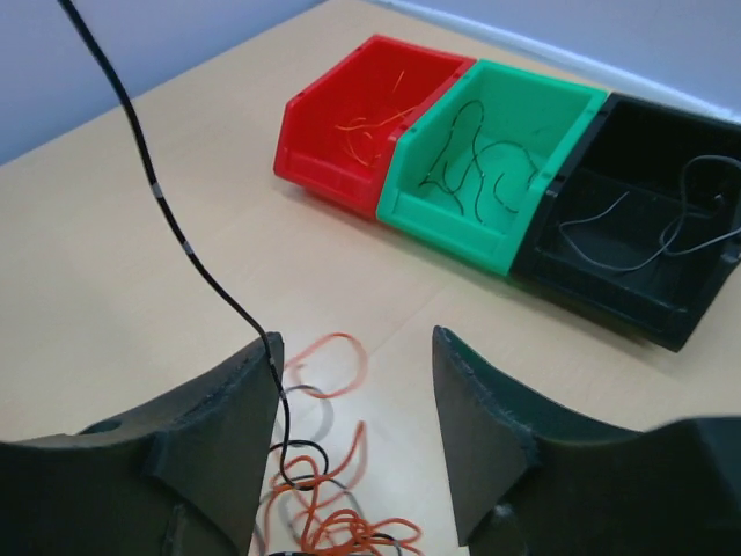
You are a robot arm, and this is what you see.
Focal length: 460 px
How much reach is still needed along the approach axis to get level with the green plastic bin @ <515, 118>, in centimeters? That'd be 31.6 centimeters.
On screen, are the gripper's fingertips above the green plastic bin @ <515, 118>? Nope.
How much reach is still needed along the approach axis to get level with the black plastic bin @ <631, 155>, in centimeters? That'd be 25.0 centimeters.
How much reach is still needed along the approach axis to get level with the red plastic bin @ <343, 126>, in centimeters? That'd be 34.5 centimeters.
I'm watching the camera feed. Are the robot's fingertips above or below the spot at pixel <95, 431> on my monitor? In the picture, the robot's fingertips are above the spot at pixel <95, 431>.
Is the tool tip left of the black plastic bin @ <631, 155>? Yep.
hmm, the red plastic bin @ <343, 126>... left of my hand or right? Easy: left.
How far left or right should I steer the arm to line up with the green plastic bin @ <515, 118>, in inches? It comes to 5.6 inches to the right.
